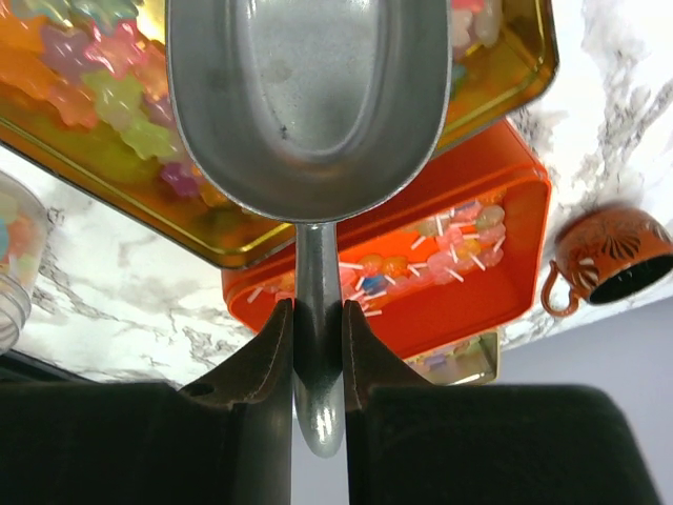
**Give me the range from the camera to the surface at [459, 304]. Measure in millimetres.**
354

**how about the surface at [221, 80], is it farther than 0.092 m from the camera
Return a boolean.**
True

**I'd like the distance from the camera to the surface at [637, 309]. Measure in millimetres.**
632

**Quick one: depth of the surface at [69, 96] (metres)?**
0.153

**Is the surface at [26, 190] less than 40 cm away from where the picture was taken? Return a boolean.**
True

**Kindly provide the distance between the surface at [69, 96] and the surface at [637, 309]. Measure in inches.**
29.6

